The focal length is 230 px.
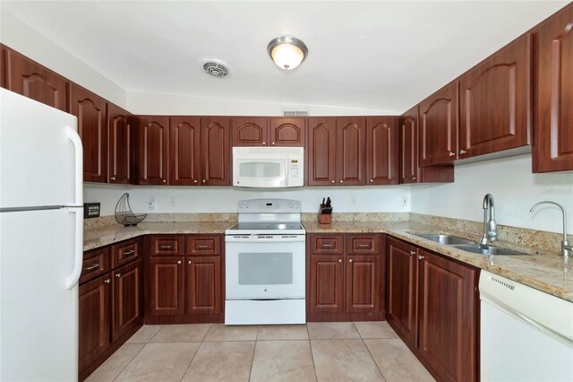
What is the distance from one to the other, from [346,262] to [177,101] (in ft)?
8.79

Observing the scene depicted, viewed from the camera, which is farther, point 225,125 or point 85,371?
point 225,125

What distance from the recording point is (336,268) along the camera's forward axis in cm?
225

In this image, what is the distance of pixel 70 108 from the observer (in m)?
1.66

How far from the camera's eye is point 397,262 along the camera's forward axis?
205 cm

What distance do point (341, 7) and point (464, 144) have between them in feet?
3.98

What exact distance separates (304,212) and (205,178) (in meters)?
1.24

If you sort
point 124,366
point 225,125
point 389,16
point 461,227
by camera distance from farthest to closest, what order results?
point 225,125 > point 461,227 > point 124,366 > point 389,16

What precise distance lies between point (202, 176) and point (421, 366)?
255cm

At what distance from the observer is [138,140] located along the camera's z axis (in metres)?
2.47

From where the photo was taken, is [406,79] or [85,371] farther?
[406,79]

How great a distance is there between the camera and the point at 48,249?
1.05 metres

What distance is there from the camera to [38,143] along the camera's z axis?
1.00 meters

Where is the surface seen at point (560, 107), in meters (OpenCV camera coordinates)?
(1.26, -0.39, 1.06)

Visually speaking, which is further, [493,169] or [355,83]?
[355,83]

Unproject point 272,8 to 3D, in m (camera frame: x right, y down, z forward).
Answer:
(-0.09, -1.12, 1.41)

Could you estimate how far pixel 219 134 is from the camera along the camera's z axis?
8.22 feet

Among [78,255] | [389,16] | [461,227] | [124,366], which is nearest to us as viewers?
[78,255]

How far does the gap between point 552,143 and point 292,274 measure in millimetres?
1948

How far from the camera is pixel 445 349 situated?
1.44 metres

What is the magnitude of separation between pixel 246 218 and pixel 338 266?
1.20 meters

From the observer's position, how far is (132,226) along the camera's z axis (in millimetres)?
2416

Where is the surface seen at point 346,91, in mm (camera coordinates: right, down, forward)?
(627, -1052, 2406)
